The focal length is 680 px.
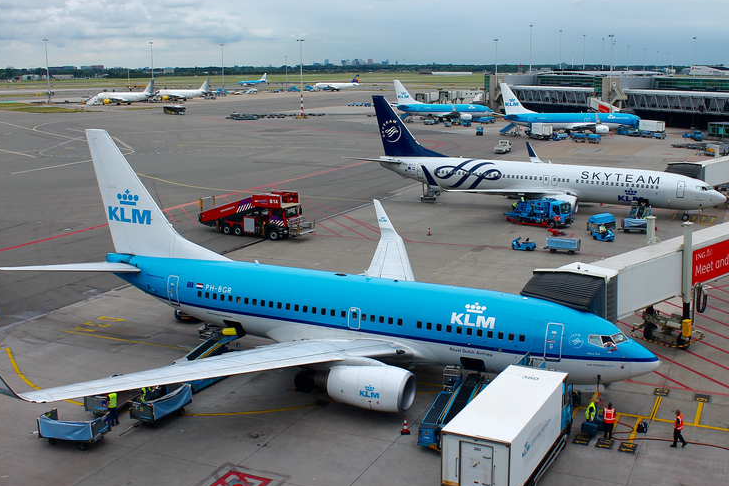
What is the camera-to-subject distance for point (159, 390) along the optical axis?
24.3 meters

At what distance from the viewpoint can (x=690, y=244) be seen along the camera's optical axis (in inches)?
1083

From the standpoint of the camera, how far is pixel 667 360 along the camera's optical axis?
2808 cm

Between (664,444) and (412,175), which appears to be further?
(412,175)

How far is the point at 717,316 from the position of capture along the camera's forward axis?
107 feet

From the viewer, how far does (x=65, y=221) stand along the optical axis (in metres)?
54.7

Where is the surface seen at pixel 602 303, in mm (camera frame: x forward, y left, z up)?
(24647, -8717, -2217)

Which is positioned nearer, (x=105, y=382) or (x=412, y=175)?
(x=105, y=382)

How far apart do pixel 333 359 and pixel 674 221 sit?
130 feet

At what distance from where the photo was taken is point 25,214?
57261mm

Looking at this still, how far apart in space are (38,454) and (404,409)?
11.6 meters

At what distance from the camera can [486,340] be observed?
23.9 metres

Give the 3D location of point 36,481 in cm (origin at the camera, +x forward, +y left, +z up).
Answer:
(2021, 946, -689)

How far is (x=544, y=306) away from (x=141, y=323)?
65.0 feet

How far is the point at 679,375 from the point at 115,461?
20844 mm

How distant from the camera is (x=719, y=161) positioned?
181 feet

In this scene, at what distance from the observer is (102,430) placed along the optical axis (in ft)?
73.6

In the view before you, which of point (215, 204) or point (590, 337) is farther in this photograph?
point (215, 204)

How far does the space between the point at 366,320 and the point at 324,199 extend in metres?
39.3

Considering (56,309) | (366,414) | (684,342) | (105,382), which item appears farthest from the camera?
(56,309)

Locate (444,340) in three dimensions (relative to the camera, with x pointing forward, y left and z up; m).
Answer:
(24.51, -2.89, -3.51)

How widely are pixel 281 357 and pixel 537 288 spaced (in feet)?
31.9

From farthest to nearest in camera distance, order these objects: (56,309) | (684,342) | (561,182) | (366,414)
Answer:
(561,182) → (56,309) → (684,342) → (366,414)
